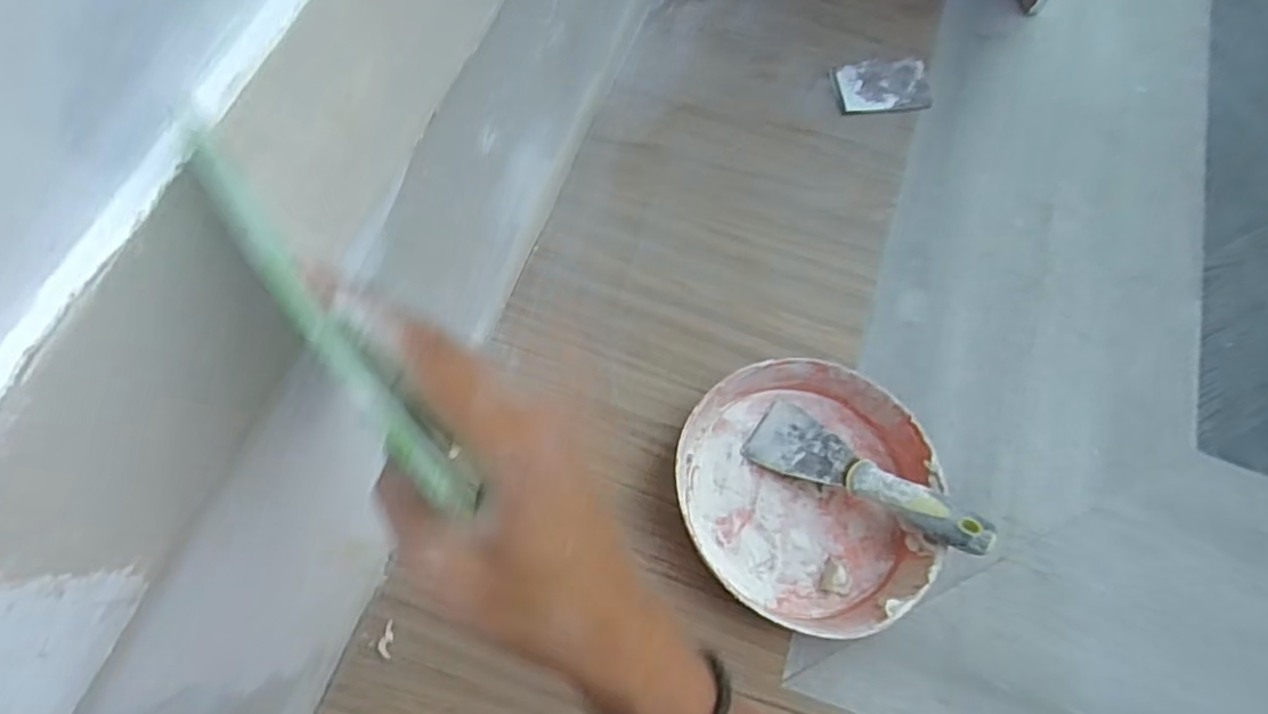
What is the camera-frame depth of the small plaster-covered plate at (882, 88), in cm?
73.5
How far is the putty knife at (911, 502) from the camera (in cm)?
54.0
